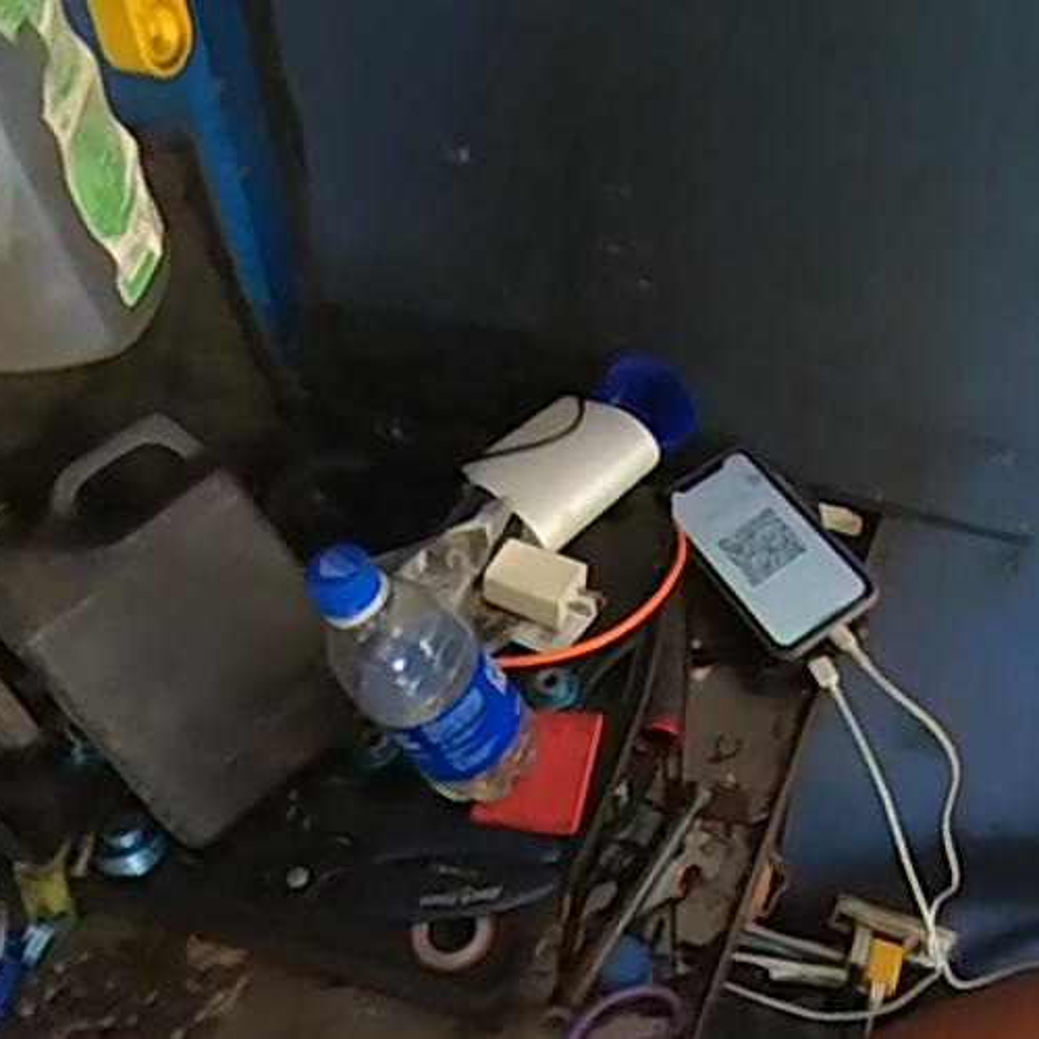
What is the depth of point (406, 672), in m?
0.554
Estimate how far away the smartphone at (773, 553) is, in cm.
77.1
